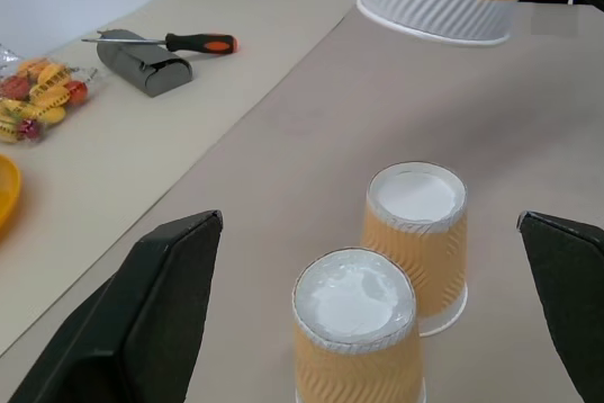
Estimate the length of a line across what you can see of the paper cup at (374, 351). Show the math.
Real size ≈ 5.3 cm
Opposite edges: (296, 360), (419, 346)
Apparent size = √((419 - 296)² + (360 - 346)²) = 124 px
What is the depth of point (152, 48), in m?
0.54
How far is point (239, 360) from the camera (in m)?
0.26
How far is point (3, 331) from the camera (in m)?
0.28
